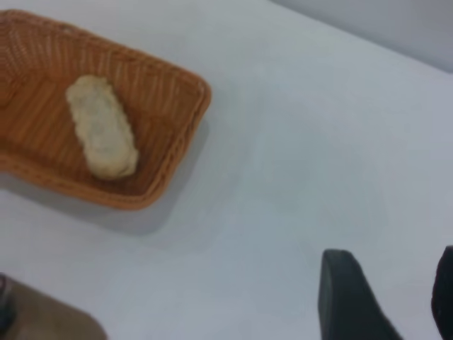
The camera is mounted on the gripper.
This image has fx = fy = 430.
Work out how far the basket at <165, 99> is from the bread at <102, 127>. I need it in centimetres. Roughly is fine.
9
